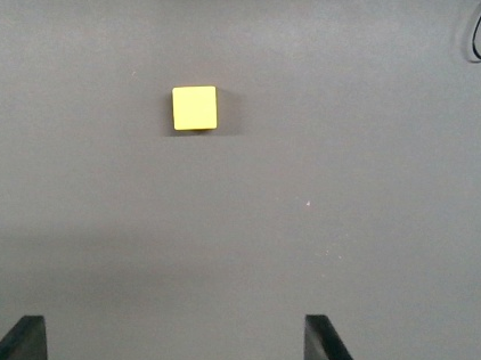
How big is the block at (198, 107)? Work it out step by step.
True size ≈ 4.9 cm
Edge pixels: (174, 109), (216, 107)
Size in pixels = √((216 - 174)² + (109 - 107)²) = 42 px
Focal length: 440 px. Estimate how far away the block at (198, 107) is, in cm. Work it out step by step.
Depth = focal length · true size / size in pixels = 440 · 4.9 / 42 = 51.3 cm
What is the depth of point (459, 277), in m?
0.591
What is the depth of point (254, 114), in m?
0.568
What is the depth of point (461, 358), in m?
0.610
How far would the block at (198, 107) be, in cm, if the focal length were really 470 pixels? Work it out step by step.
Depth = focal length · true size / size in pixels = 470 · 4.9 / 42 = 54.8 cm
